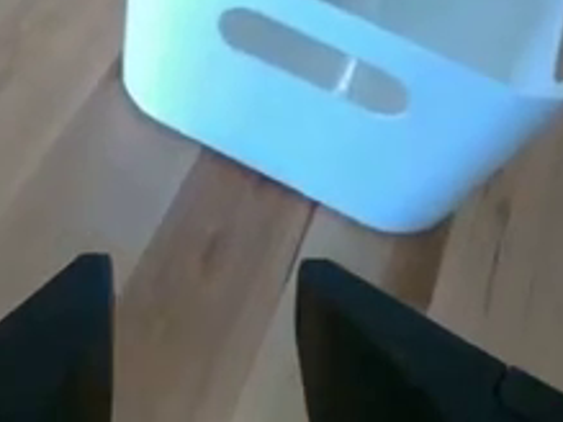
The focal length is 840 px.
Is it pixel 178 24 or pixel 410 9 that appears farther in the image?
pixel 410 9

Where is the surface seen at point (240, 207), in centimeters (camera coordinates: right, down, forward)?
(-1.5, -0.2, 27.7)

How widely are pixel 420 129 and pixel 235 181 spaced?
0.225ft

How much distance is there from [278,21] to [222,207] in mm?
66

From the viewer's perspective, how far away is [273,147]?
10.72 inches

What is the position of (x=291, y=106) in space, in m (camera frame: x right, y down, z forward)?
(0.002, -0.032, 0.254)

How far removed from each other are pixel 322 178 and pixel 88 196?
0.248 ft

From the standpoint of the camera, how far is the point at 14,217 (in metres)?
0.249

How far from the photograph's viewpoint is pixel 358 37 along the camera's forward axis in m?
0.223

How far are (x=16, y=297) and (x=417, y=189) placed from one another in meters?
0.125

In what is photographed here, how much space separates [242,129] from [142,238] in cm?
4.8

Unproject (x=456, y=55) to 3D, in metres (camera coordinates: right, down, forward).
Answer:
(0.068, -0.062, 0.343)

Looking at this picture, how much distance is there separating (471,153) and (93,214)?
4.49 inches

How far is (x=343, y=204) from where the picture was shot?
28.2cm

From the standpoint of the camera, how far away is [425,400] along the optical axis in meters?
0.074

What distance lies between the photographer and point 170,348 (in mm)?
242

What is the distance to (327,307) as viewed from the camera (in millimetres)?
94

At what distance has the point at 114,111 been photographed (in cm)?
28.4

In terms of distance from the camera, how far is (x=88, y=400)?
0.258ft
